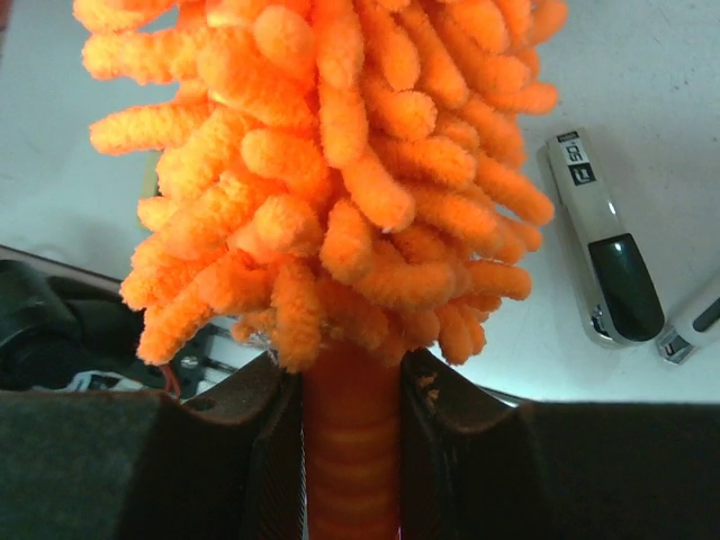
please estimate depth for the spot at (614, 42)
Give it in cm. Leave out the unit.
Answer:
32.3
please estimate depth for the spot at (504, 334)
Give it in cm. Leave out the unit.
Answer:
33.1
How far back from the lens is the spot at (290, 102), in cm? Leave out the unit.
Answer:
7.7
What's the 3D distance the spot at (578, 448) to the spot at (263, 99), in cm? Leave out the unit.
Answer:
6.8
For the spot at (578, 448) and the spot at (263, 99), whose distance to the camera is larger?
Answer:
spot at (263, 99)
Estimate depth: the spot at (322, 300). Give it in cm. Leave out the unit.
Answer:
8.6
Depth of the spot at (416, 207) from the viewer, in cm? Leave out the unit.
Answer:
8.7
